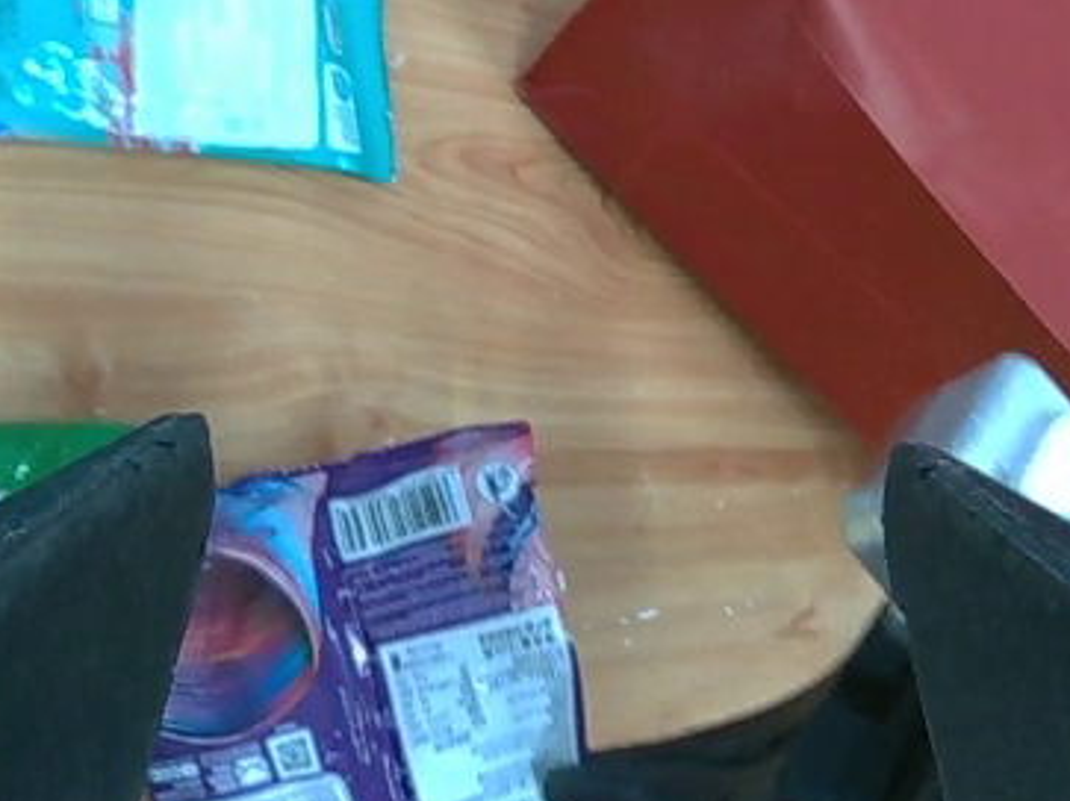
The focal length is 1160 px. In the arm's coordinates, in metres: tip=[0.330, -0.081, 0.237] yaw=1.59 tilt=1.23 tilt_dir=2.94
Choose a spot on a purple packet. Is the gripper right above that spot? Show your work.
Purple packet: at (375, 690)
Going straight down, the gripper lands at: (154, 558)
Gap right in the image ≈ 0.047 m
Gap up in the image ≈ -0.035 m
Image right, in the arm's axes = (cos(yaw), sin(yaw)) = (cos(1.59), sin(1.59)) = (-0.019, 1.000)
Image up, in the arm's axes = (-sin(yaw), cos(yaw)) = (-1.000, -0.019)
Move = gap right × image right + gap up × image up = 0.047 × (-0.019, 1.000) + (-0.035) × (-1.000, -0.019) = (0.034, 0.048) m
New position = tip + move = (0.330, -0.081) + (0.034, 0.048) = (0.364, -0.033) m
Distance to move = √(0.034² + 0.048²) = 0.059 m
Lined up (within 0.02 m)? 0.059 ≥ 0.02, so no
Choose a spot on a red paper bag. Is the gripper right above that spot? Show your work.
Red paper bag: at (991, 66)
Going straight down, the gripper lands at: (154, 558)
Gap right in the image ≈ 0.204 m
Gap up in the image ≈ 0.153 m
Image right, in the arm's axes = (cos(yaw), sin(yaw)) = (cos(1.59), sin(1.59)) = (-0.019, 1.000)
Image up, in the arm's axes = (-sin(yaw), cos(yaw)) = (-1.000, -0.019)
Move = gap right × image right + gap up × image up = 0.204 × (-0.019, 1.000) + 0.153 × (-1.000, -0.019) = (-0.157, 0.201) m
New position = tip + move = (0.330, -0.081) + (-0.157, 0.201) = (0.173, 0.120) m
Distance to move = √((-0.157)² + 0.201²) = 0.255 m
Lined up (within 0.02 m)? 0.255 ≥ 0.02, so no
